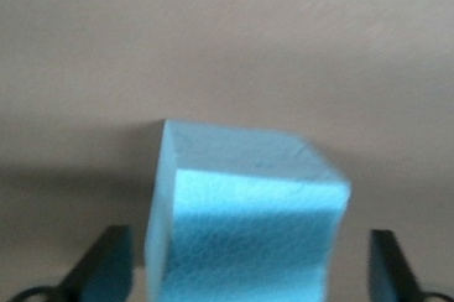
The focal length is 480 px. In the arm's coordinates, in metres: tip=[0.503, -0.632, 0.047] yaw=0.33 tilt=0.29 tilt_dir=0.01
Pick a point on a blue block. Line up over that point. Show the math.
Blue block: at (241, 245)
Where the gripper would land: (250, 264)
Error right in the picture ≈ -0.006 m
Error up in the picture ≈ 0.015 m
Picture right, in the arm's axes = (cos(yaw), sin(yaw)) = (cos(0.33), sin(0.33)) = (0.946, 0.324)
Picture up, in the arm's axes = (-sin(yaw), cos(yaw)) = (-0.324, 0.946)
Move = error right × picture right + error up × picture up = -0.006 × (0.946, 0.324) + 0.015 × (-0.324, 0.946) = (-0.011, 0.012) m
New position = tip + move = (0.503, -0.632) + (-0.011, 0.012) = (0.492, -0.620) m
Length of the move = √((-0.011)² + 0.012²) = 0.016 m
Lined up already (within 0.02 m)? 0.016 < 0.02, so yes
